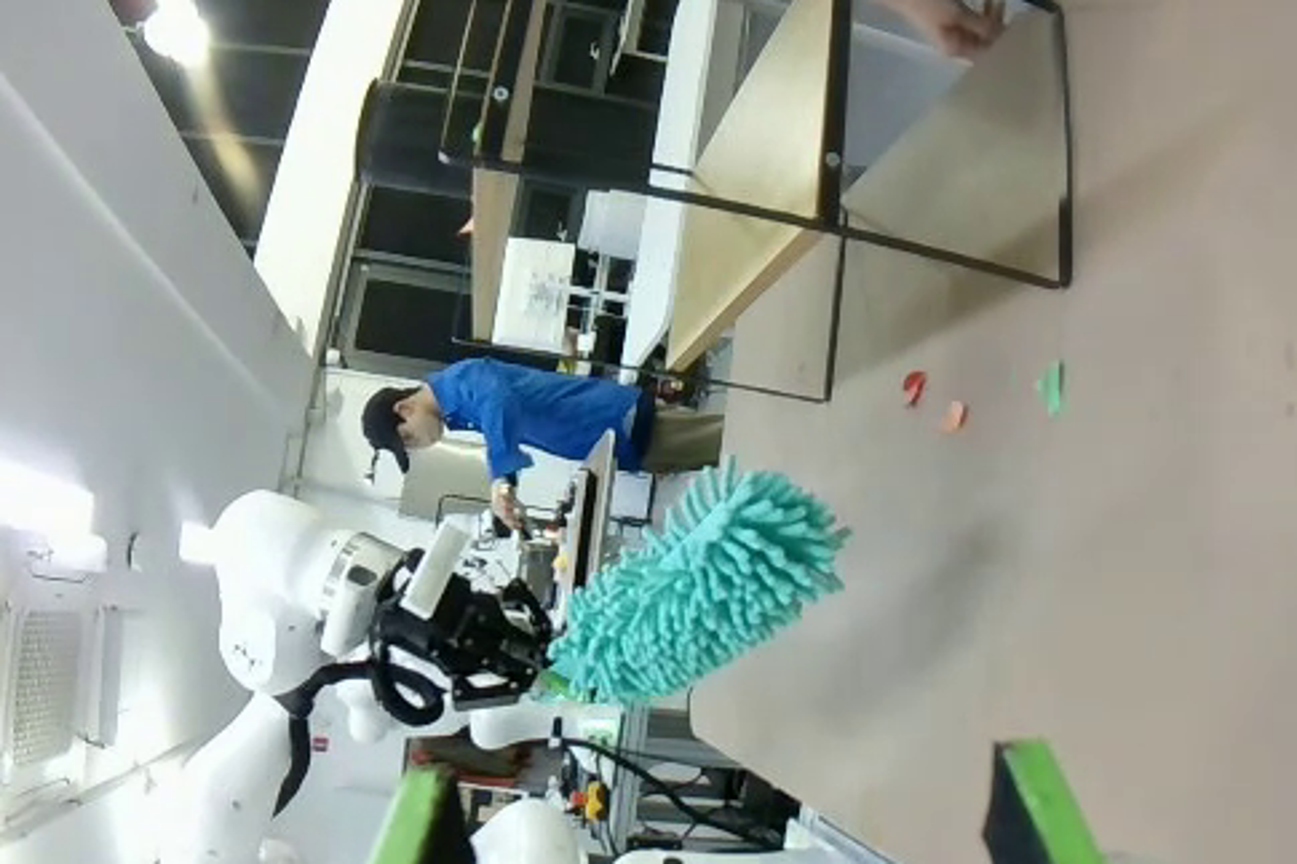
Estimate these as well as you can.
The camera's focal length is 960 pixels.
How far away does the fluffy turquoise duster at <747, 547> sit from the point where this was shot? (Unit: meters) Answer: Roughly 0.587 meters.
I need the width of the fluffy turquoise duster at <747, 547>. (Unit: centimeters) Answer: roughly 9.6 centimeters
